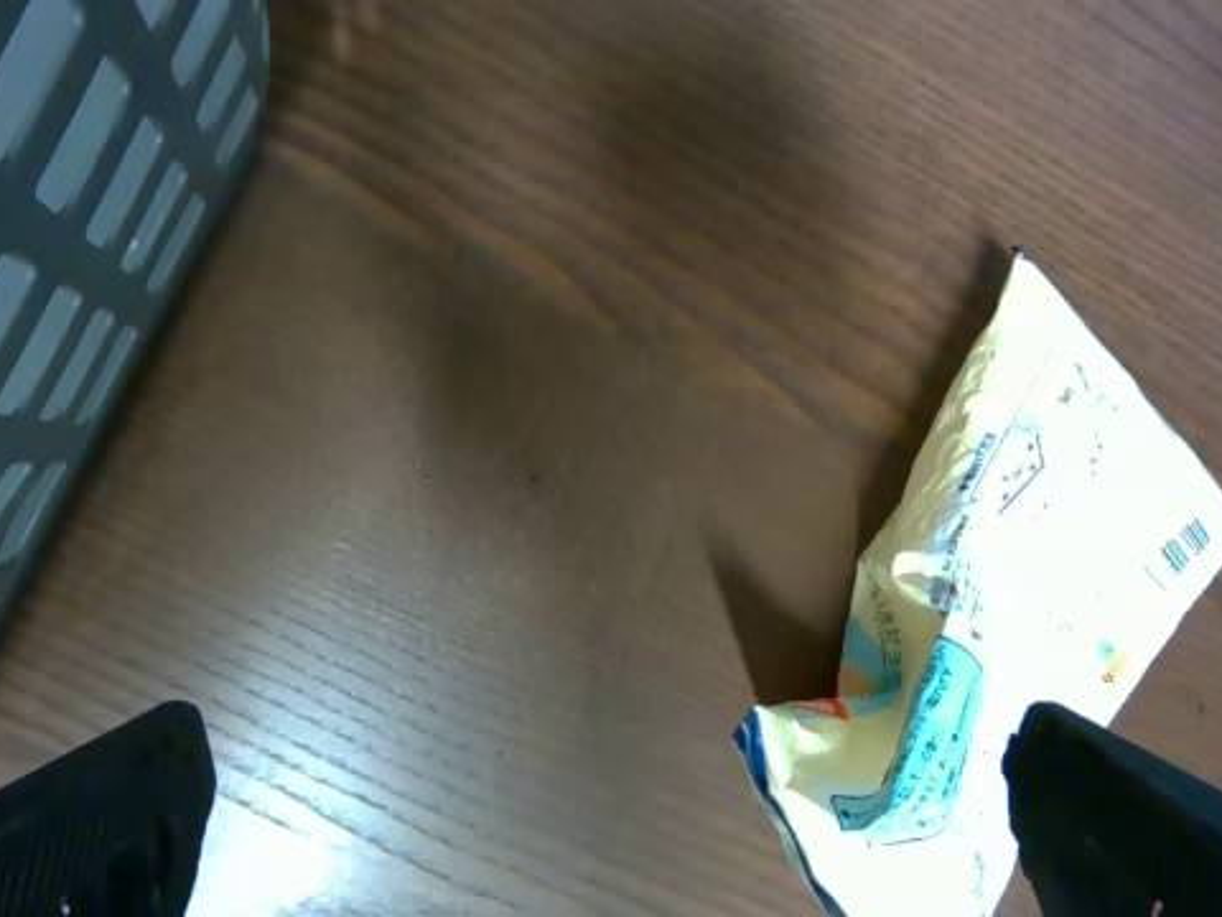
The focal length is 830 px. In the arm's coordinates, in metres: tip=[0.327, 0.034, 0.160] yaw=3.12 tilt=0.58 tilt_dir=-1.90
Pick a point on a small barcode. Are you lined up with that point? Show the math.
Small barcode: pixel (1187, 546)
Where the gripper would land: (492, 613)
Offset right in the image ≈ 0.220 m
Offset up in the image ≈ 0.024 m
Image right, in the arm's axes = (cos(yaw), sin(yaw)) = (cos(3.12), sin(3.12)) = (-1.000, 0.022)
Image up, in the arm's axes = (-sin(yaw), cos(yaw)) = (-0.022, -1.000)
Move = offset right × image right + offset up × image up = 0.220 × (-1.000, 0.022) + 0.024 × (-0.022, -1.000) = (-0.221, -0.019) m
Target = tip + move = (0.327, 0.034) + (-0.221, -0.019) = (0.106, 0.015) m
Distance to move = √((-0.221)² + (-0.019)²) = 0.222 m
Lined up (within 0.02 m)? 0.222 ≥ 0.02, so no
